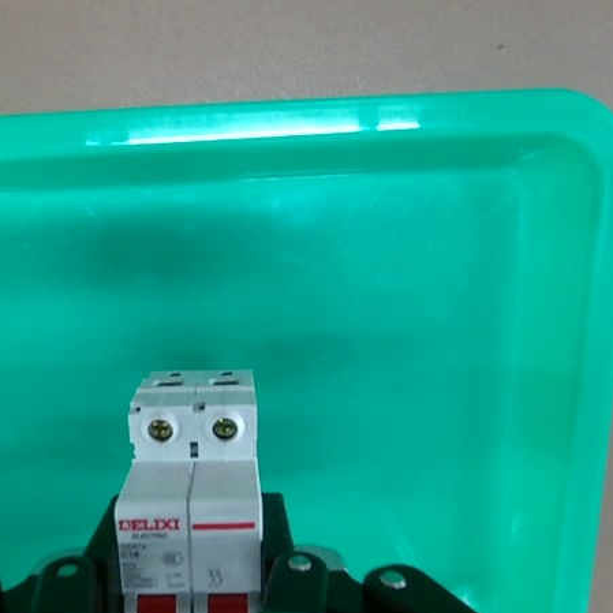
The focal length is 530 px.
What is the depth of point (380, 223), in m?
0.215
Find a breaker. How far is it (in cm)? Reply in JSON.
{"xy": [190, 499], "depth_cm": 13.2}
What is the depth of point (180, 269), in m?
0.217
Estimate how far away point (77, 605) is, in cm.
10.2
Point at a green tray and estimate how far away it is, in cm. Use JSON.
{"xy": [411, 262], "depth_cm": 21.9}
